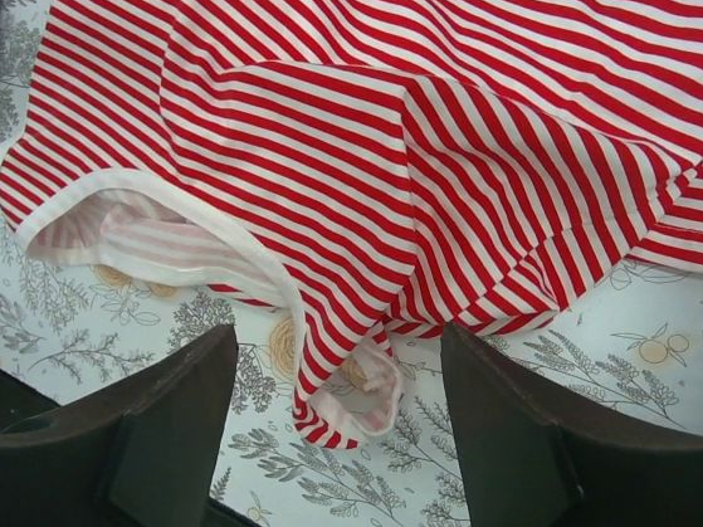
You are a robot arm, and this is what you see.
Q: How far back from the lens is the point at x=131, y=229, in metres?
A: I'd say 0.282 m.
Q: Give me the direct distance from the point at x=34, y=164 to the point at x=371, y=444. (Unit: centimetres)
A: Just about 26.0 cm.
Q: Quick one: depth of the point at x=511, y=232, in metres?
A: 0.226 m.
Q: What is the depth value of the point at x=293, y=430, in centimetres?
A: Roughly 28.5 cm.
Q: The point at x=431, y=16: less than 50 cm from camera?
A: Yep.
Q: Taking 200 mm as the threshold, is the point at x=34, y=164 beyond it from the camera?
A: Yep.
